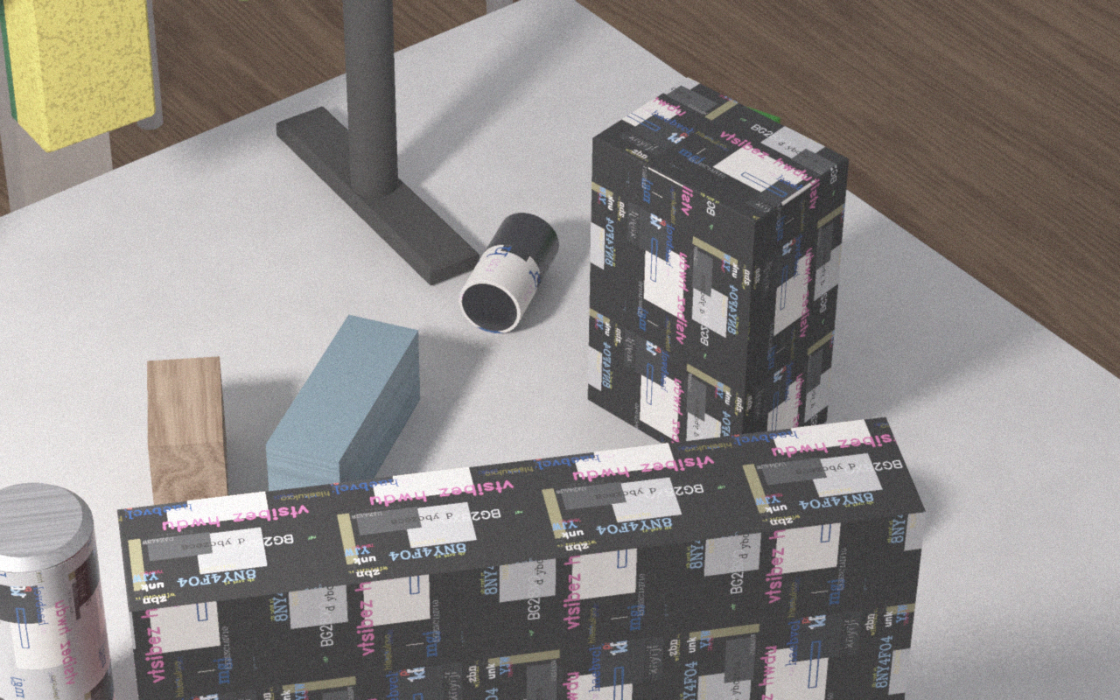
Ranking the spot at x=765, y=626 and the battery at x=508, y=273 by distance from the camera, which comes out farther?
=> the battery at x=508, y=273
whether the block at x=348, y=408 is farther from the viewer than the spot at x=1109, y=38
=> no
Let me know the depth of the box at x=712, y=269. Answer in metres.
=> about 1.37 m
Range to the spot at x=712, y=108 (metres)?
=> about 1.40 m
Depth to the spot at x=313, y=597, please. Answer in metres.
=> about 1.10 m
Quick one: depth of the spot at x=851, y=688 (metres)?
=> about 1.19 m
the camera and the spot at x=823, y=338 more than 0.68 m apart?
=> yes
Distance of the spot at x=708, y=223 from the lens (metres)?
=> about 1.36 m
